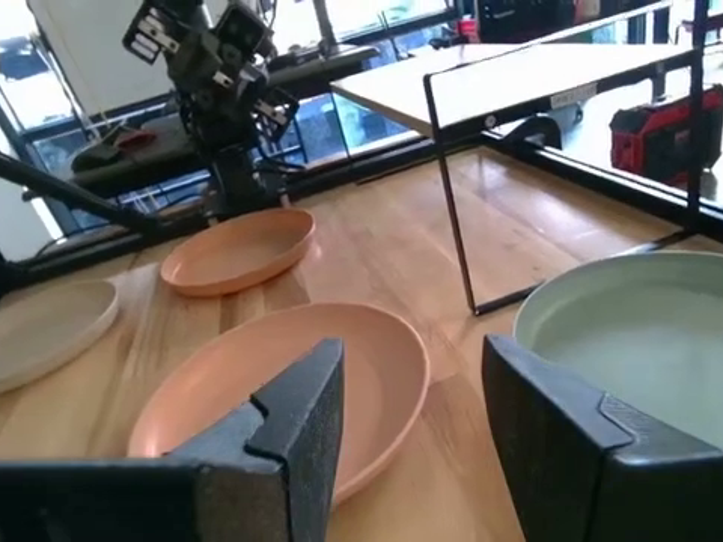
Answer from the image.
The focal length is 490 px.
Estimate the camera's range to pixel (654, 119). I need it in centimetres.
208.9
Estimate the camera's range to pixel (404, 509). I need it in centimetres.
25.2
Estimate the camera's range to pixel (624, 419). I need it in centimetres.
6.7
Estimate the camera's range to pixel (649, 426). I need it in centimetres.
6.5
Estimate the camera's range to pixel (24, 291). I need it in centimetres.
69.0
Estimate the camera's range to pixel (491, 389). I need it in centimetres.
9.7
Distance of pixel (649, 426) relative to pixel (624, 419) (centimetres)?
0.3
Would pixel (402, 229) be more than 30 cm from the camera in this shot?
Yep.
